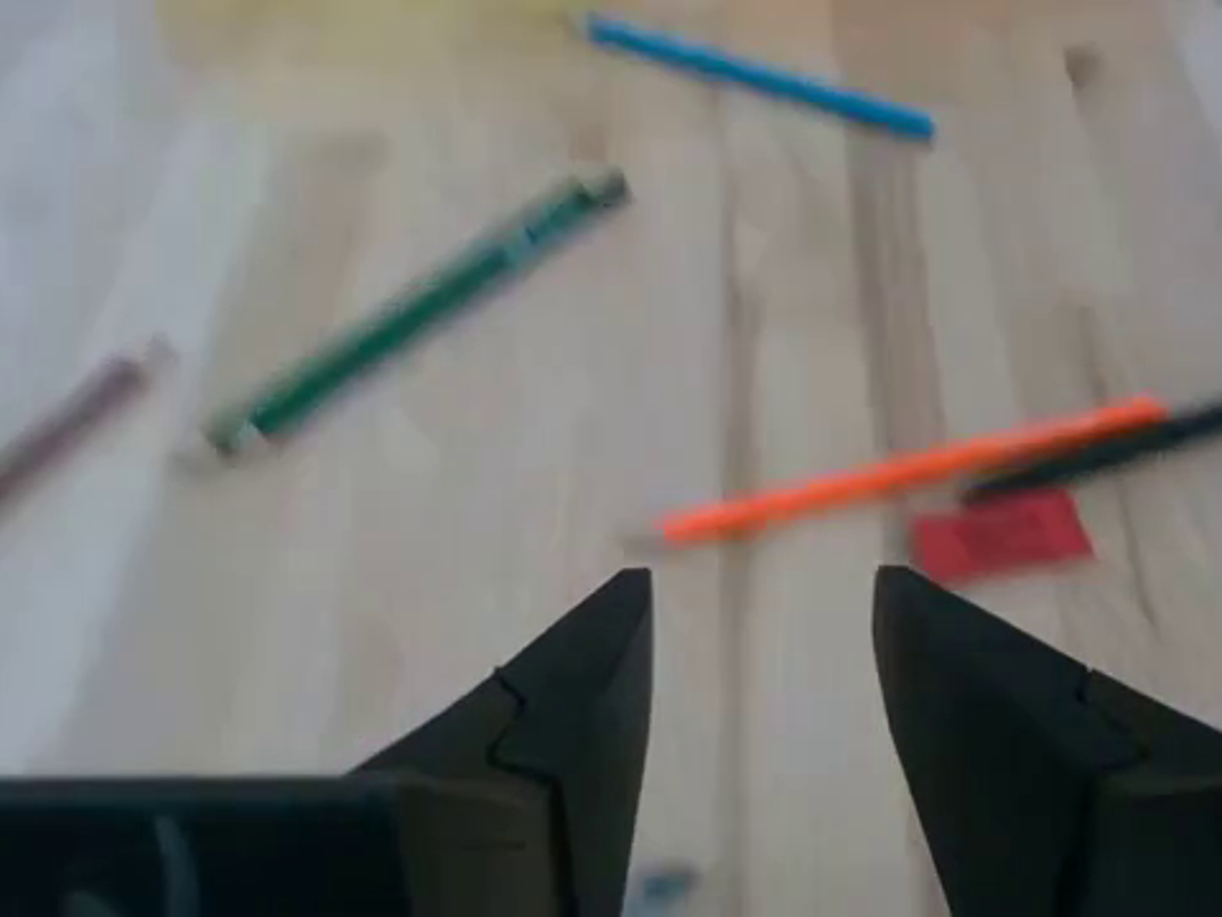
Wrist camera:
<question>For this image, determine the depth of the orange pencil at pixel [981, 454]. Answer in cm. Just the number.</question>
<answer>25.2</answer>
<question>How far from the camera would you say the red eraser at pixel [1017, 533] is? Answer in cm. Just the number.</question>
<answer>23.6</answer>
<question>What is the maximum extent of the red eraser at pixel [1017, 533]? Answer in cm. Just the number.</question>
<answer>5.0</answer>
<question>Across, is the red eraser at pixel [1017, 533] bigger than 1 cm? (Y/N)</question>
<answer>Y</answer>
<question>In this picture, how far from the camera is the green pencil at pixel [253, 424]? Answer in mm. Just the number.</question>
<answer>271</answer>
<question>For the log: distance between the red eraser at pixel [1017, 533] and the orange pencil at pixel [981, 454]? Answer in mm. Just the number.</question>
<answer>28</answer>
